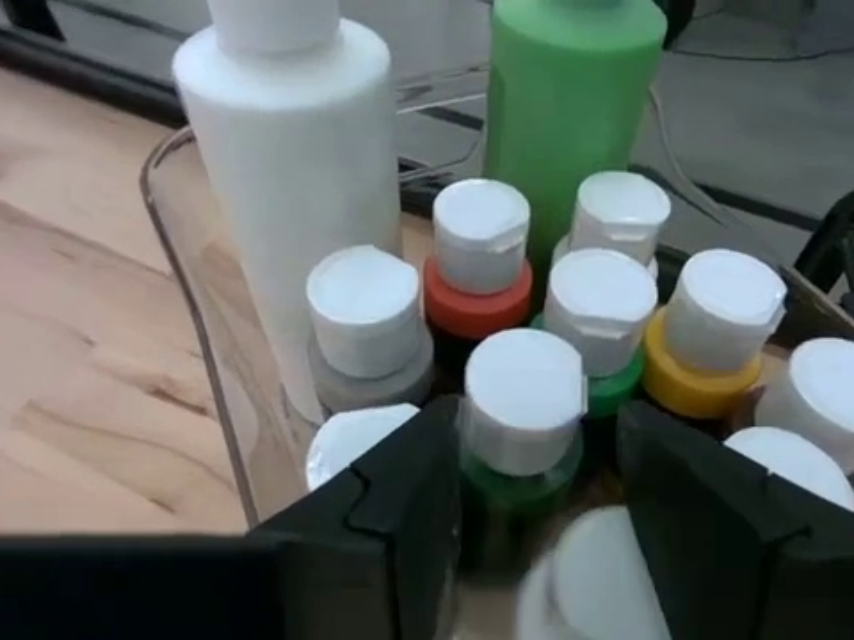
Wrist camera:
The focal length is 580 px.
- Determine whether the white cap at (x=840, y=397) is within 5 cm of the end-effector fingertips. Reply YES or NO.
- NO
